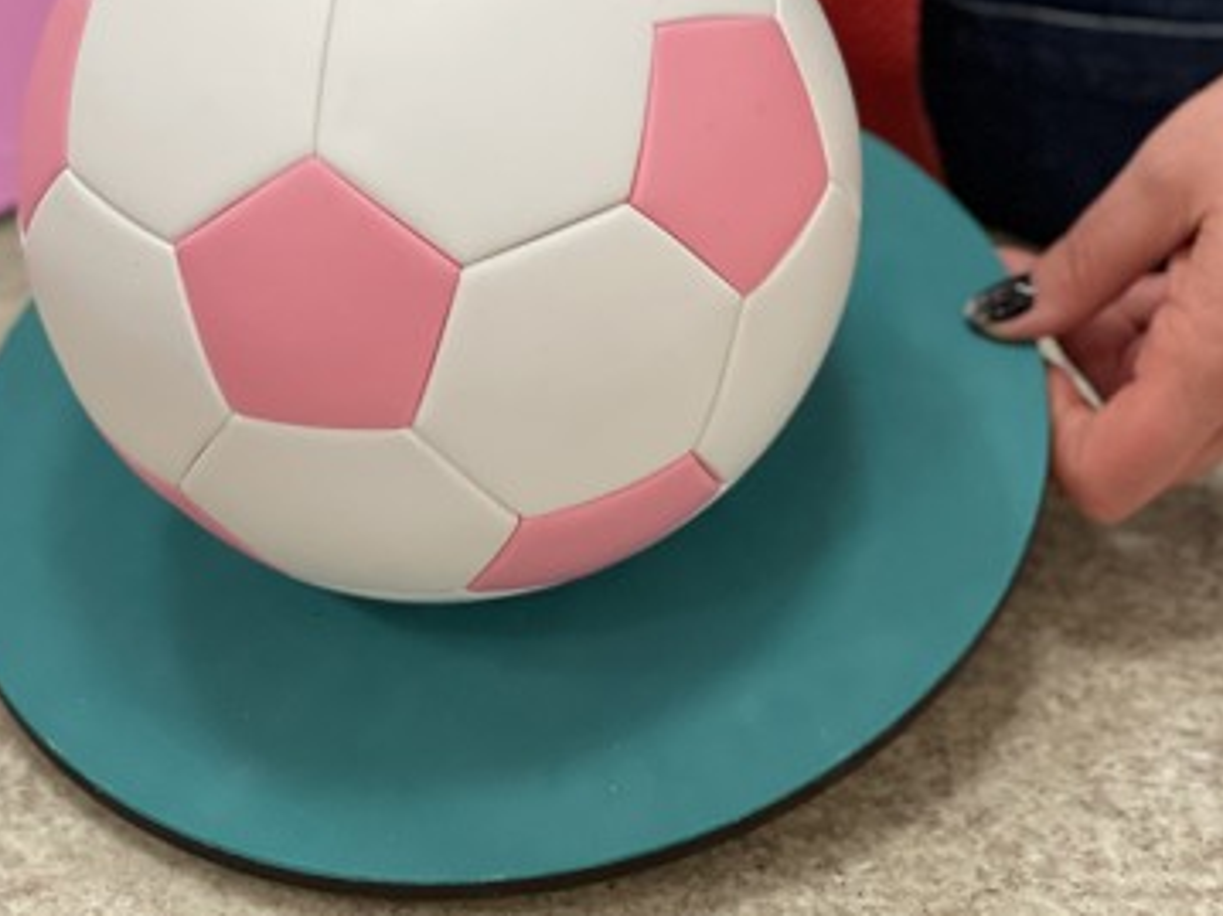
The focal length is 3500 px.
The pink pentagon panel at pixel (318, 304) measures 5.7 centimeters across.
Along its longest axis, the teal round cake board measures 24.6 centimeters.
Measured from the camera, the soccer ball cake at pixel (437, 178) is 73.0 centimeters away.
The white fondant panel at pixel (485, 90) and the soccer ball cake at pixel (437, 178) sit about 2.1 centimeters from each other.
